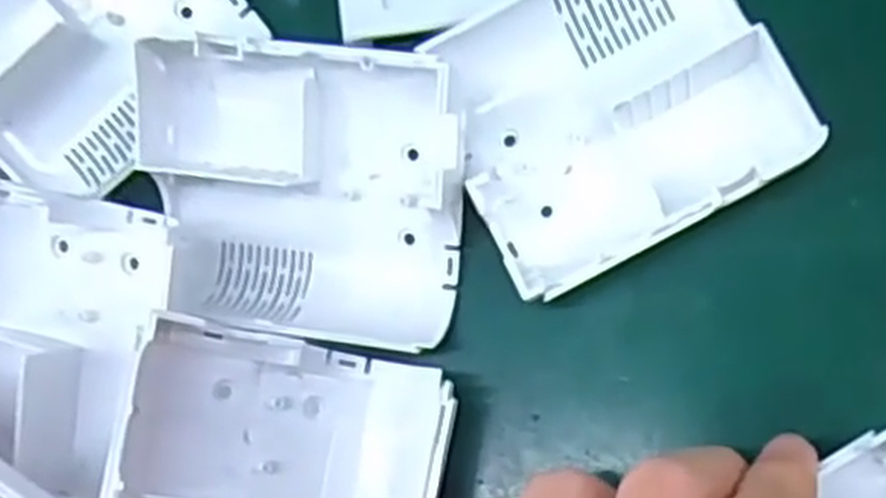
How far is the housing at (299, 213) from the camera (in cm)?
24.7
